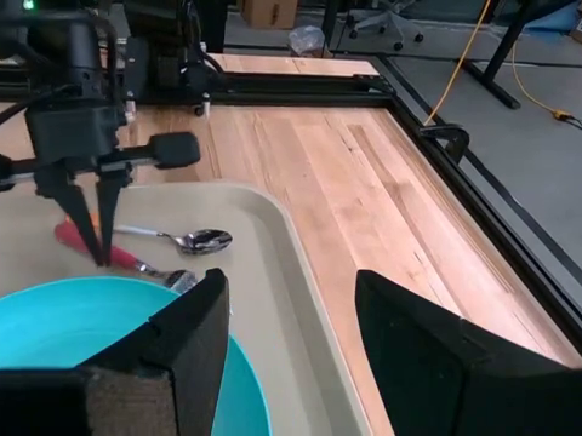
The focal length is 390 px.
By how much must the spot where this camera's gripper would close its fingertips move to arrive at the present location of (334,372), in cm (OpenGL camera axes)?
(3.1, -10.3, -20.3)

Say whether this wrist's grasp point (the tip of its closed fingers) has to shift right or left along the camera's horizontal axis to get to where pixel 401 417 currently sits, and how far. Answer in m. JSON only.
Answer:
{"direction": "right", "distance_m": 0.020}

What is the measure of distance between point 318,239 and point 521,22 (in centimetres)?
327.6

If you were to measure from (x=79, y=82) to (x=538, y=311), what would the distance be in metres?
0.468

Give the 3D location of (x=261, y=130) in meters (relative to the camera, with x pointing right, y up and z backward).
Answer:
(-0.044, 0.127, -0.568)

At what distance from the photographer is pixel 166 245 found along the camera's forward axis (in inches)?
15.23

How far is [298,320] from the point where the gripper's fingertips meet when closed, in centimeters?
25.7

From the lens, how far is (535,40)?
163.70 inches

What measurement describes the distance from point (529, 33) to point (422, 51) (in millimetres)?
1695

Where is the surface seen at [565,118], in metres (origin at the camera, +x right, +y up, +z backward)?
(1.941, 0.711, -2.922)

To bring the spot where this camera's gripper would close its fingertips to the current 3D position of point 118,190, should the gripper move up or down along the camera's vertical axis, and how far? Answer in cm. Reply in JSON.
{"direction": "up", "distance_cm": 4.0}

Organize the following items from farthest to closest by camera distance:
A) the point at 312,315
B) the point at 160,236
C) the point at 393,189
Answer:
the point at 393,189
the point at 160,236
the point at 312,315

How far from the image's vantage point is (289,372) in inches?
12.67

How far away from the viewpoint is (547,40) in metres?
4.221

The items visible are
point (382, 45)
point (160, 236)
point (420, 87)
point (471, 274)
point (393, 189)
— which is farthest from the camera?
point (382, 45)

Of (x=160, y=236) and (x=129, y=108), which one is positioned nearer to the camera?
(x=160, y=236)

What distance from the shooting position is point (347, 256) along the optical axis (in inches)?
16.75

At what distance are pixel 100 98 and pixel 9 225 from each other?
0.196 meters

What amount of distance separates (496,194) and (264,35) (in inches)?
79.61

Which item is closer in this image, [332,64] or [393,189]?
[393,189]

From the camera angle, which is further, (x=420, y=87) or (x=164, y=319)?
(x=420, y=87)

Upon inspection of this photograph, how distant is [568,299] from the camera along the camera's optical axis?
414mm

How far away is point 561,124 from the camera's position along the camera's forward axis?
2.860 m

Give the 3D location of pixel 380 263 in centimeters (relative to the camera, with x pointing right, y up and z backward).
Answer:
(9.4, -4.8, -42.7)

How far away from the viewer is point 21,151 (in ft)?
1.453

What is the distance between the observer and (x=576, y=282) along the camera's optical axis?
1.748m

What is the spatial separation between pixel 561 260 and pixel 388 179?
66.60 inches
